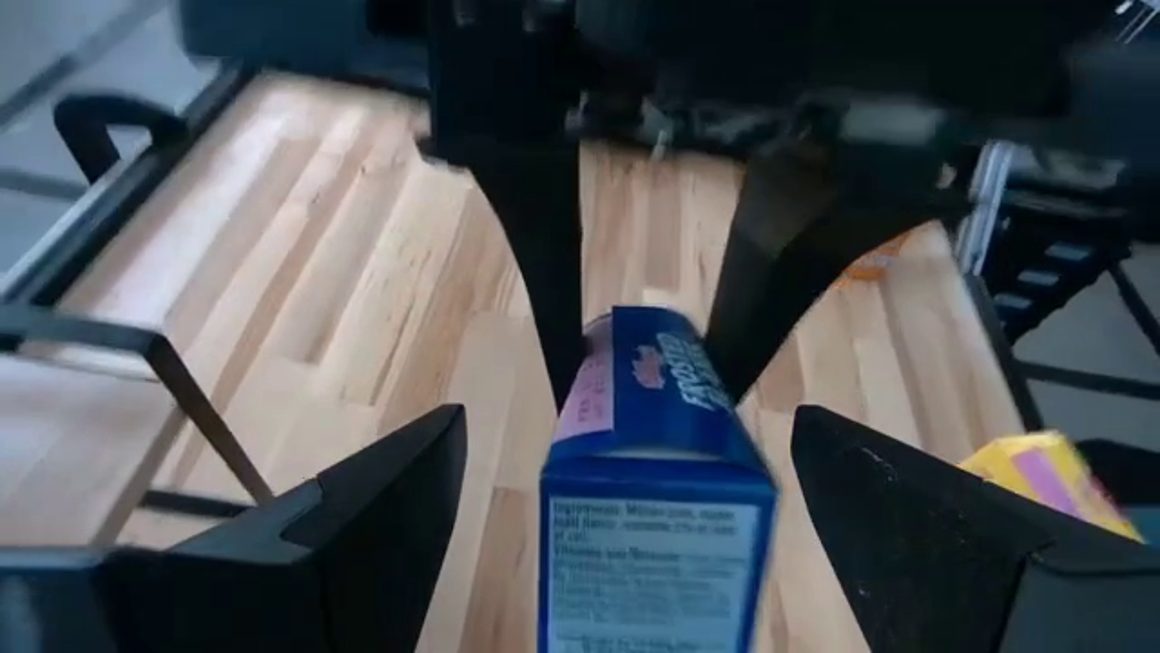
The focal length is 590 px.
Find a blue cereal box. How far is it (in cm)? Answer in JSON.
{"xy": [658, 490], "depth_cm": 10.0}
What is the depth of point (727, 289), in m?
0.144
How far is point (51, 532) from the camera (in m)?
0.188
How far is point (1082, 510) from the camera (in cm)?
27.7
